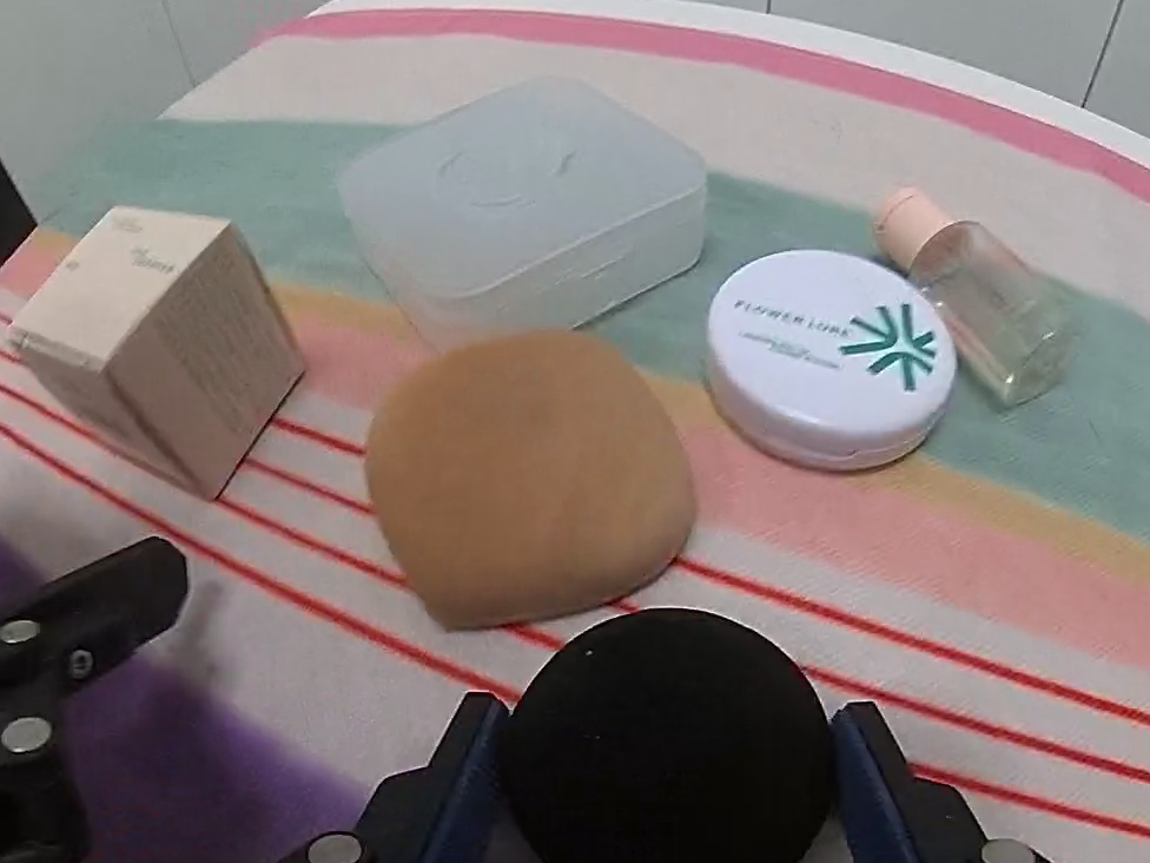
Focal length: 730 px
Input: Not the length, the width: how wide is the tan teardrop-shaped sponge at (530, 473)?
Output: I'd say 0.06 metres.
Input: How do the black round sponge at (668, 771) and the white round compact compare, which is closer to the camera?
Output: Closer: the black round sponge
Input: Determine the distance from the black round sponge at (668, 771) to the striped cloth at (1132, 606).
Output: Estimated: 0.11 metres.
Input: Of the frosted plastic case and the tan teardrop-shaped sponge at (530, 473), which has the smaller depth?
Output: The tan teardrop-shaped sponge sits closer.
